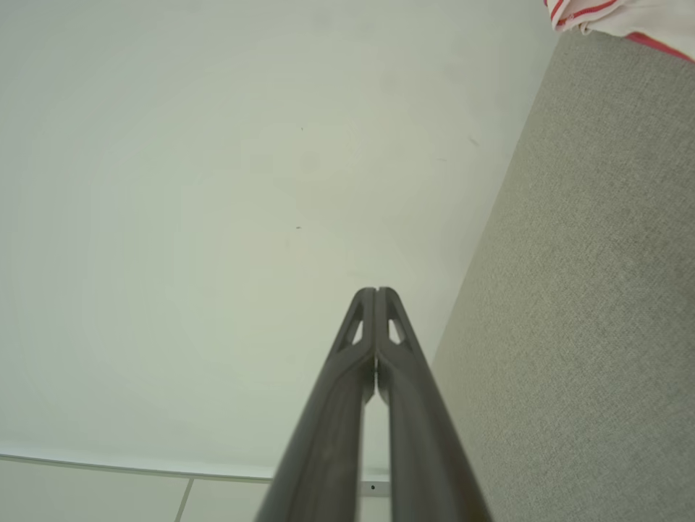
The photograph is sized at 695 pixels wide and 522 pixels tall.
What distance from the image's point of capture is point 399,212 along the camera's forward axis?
1.776ft

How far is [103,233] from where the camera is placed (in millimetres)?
620

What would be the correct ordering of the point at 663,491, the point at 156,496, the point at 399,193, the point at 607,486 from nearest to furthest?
the point at 663,491, the point at 607,486, the point at 399,193, the point at 156,496

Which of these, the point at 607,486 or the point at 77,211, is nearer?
the point at 607,486

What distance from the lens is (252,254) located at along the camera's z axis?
24.71 inches

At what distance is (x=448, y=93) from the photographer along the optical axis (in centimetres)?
43.4

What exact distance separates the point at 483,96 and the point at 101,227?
0.616m

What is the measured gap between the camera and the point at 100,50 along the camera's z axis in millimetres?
451

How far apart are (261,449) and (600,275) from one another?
3.266ft

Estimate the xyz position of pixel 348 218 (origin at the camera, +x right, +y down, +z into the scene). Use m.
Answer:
(0.002, -0.067, 0.561)

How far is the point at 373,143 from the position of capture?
0.486m

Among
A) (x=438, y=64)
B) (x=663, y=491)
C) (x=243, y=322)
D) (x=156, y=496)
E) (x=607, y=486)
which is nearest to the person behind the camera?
(x=663, y=491)

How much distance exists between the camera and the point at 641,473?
148mm

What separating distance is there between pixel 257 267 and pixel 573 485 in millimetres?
547

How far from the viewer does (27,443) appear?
1079 millimetres

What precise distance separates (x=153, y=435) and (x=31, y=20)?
932mm

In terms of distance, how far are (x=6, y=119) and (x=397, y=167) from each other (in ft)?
1.789

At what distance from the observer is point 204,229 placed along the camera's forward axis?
0.599 m

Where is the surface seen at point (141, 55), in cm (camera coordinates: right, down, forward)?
(-25.2, -25.2, 45.2)

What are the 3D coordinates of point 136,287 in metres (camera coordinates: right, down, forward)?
(-0.382, 0.048, 0.685)

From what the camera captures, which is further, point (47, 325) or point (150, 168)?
point (47, 325)

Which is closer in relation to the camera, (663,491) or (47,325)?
(663,491)

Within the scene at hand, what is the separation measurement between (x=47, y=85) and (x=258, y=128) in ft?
0.893
